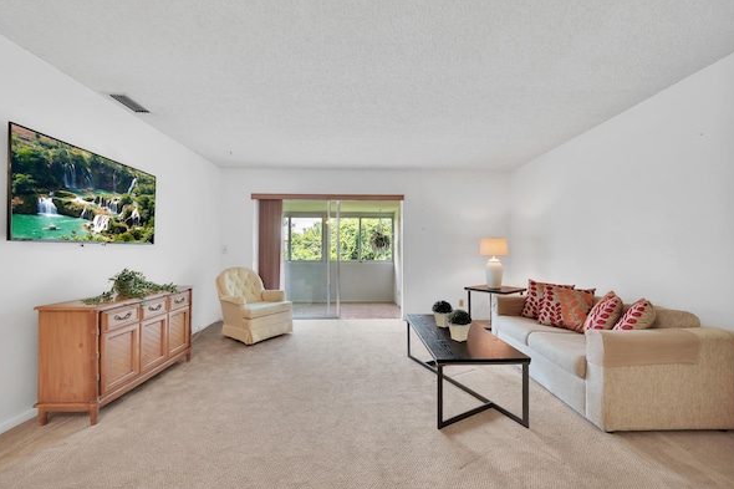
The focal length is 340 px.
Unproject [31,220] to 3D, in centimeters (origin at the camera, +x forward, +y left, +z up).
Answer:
(230, 225, 16)

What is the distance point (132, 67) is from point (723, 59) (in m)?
4.19

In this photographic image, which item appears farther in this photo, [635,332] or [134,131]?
[134,131]

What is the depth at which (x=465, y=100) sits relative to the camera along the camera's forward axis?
294 centimetres

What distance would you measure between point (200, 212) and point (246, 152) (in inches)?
43.0

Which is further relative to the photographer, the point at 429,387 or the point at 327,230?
the point at 327,230

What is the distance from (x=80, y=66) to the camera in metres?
2.47

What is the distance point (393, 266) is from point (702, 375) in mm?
4493

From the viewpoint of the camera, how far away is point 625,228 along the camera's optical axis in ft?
10.4

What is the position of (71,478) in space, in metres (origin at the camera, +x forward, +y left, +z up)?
(1.79, 1.53, -1.21)

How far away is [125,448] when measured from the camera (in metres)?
2.05

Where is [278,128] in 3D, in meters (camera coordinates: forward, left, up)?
(3.68, 0.97, 1.26)

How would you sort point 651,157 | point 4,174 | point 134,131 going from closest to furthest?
1. point 4,174
2. point 651,157
3. point 134,131

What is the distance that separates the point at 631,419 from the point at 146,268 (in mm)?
4357

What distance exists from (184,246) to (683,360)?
4964 mm

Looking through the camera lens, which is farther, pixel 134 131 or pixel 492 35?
pixel 134 131

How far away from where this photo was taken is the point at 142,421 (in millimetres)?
2366

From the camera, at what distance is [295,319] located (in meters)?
5.50

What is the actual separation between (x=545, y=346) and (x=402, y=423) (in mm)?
1373

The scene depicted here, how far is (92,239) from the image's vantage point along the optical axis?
282 cm

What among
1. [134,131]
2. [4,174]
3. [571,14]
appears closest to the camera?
[571,14]

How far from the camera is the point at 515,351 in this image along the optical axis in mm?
2403

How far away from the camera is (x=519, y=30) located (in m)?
1.99
